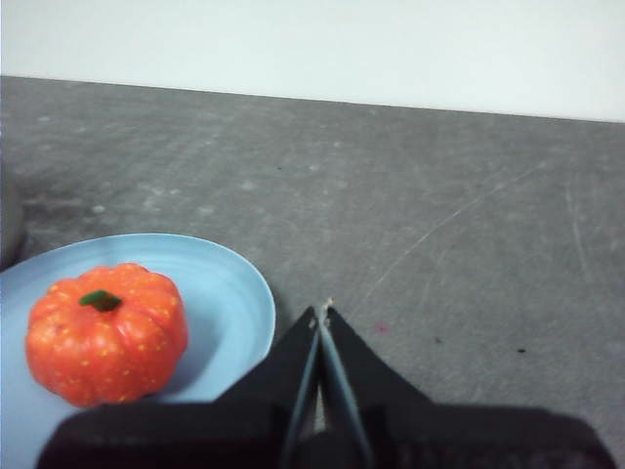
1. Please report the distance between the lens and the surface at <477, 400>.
Approx. 25.6 centimetres.
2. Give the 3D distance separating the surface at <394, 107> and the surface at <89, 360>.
Approx. 61.9 centimetres.
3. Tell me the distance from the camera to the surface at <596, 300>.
Approx. 33.0 centimetres.
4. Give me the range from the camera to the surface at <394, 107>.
Approx. 72.0 centimetres.
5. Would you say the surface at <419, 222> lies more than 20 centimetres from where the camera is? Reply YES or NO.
YES.
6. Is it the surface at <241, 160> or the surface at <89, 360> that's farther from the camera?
The surface at <241, 160>.
